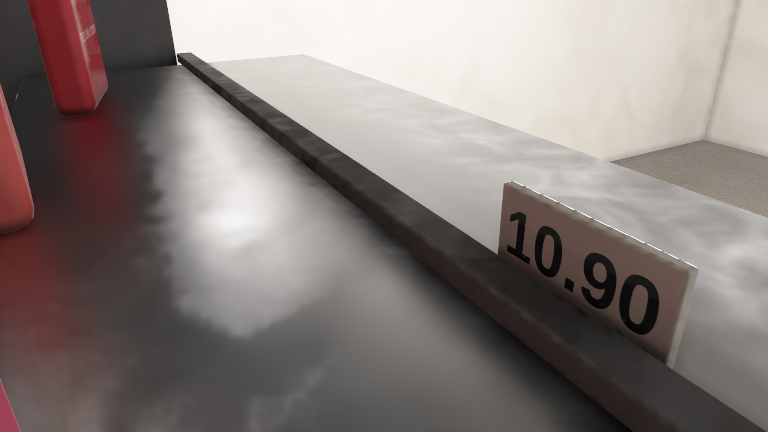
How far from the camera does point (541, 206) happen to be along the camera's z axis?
296mm

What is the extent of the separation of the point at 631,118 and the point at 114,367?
11.613 ft

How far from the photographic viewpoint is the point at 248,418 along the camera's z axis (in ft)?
0.794

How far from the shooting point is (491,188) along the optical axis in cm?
48.5

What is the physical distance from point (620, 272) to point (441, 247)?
11.0cm

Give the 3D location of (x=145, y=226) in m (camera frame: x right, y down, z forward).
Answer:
(-0.186, 0.008, 0.423)

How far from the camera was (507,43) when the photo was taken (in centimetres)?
267.9

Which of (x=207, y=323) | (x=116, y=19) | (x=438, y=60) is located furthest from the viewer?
(x=438, y=60)

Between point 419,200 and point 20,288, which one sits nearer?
point 20,288

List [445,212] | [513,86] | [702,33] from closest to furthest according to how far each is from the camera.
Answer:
1. [445,212]
2. [513,86]
3. [702,33]

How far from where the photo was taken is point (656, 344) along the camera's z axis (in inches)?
9.76

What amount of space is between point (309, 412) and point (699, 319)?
0.221 m

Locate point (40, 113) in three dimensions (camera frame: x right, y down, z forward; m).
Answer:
(-0.482, -0.144, 0.761)

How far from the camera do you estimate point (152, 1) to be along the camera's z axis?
1069mm

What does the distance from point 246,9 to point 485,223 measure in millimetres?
1903

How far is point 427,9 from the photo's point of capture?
2.405 meters

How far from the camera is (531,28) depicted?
8.908 feet

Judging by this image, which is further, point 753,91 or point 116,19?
point 753,91

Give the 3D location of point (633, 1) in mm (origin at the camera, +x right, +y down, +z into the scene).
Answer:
(1370, -1178, 2978)

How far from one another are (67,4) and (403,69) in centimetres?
188.1

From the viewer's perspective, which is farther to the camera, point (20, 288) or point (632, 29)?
point (632, 29)

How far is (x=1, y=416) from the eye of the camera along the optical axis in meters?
0.173

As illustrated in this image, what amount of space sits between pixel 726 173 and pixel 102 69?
3366 millimetres
